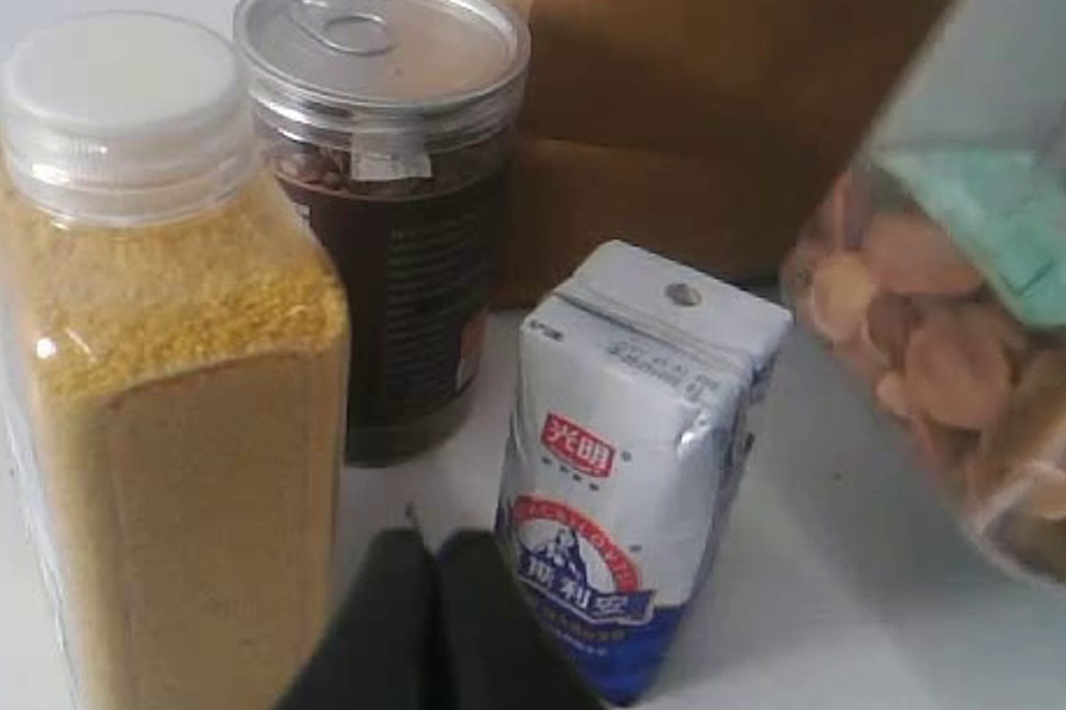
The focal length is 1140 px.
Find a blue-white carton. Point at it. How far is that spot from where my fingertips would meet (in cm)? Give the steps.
Where the fingertips would meet: at (436, 611), depth ≈ 12.0 cm
Blue-white carton: at (638, 476), depth ≈ 22.8 cm
Forward = object depth - fingertip depth = 22.8 - 12.0 = 10.8 cm
Right of the fingertips ≈ 4.2 cm
Down from the fingertips ≈ 0.2 cm
Total distance = √(forward² + right² + down²) = √(10.8² + 4.2² + 0.2²) = 11.6 cm
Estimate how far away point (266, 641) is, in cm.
23.3
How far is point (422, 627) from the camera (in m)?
0.094
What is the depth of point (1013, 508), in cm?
19.4
